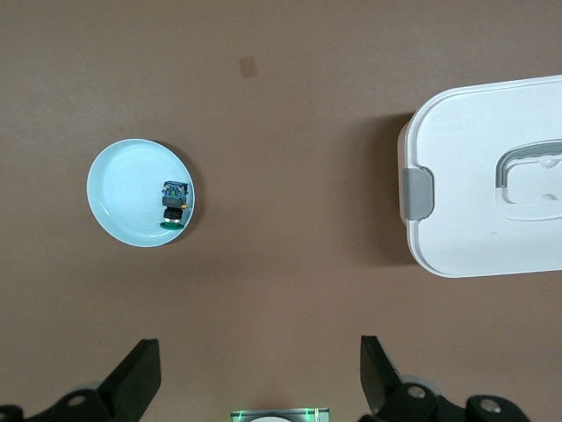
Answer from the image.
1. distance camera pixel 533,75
52.0 cm
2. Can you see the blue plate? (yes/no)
yes
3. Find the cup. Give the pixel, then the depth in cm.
I can't tell, because I don't see any cup.
